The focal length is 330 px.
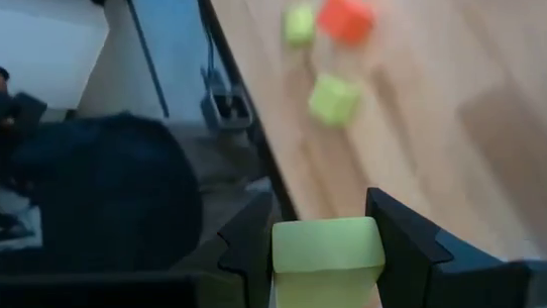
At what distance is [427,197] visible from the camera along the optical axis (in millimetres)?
253

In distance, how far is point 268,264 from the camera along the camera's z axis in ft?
0.284

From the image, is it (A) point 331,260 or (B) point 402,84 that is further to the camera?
(B) point 402,84

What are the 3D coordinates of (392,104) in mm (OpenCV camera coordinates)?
(98, -41, 267)

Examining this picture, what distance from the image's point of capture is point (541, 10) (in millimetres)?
195

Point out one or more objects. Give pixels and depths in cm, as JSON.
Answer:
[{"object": "yellow-green block", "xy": [325, 254], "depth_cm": 8.3}]

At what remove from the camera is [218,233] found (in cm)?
7.7

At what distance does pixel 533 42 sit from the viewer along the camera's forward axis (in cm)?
19.9

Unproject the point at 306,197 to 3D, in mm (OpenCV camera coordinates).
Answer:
(34, 44, 338)

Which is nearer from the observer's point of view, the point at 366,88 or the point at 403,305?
the point at 403,305

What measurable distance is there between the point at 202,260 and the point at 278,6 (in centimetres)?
33.8

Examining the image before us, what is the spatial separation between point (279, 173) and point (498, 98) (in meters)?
0.214

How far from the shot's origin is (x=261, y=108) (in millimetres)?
374

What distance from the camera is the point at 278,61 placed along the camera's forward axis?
0.354m

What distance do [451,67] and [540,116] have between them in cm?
6.6

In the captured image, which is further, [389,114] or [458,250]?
[389,114]

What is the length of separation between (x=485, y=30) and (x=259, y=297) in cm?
23.5

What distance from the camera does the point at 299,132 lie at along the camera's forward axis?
337 mm
